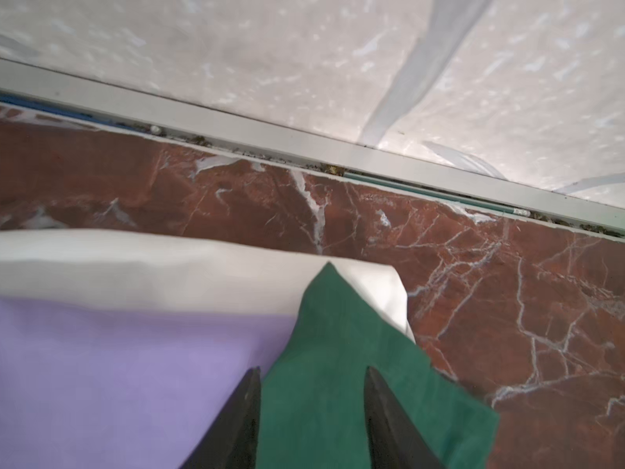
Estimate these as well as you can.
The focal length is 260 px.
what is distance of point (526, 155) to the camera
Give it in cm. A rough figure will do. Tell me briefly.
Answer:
Point (526, 155) has a depth from the camera of 21 centimetres.
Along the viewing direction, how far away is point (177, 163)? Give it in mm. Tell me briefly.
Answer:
Point (177, 163) has a depth from the camera of 180 millimetres.
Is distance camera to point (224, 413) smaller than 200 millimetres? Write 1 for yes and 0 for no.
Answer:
1
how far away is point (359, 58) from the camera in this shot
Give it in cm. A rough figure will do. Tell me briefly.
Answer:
The distance from the camera to point (359, 58) is 15 centimetres.
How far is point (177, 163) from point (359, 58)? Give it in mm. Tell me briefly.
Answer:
In the real scene, point (177, 163) and point (359, 58) are separated by 132 millimetres, point to point.
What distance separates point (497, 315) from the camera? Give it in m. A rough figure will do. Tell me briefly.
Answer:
From the viewpoint of this photo, point (497, 315) is 0.21 metres away.
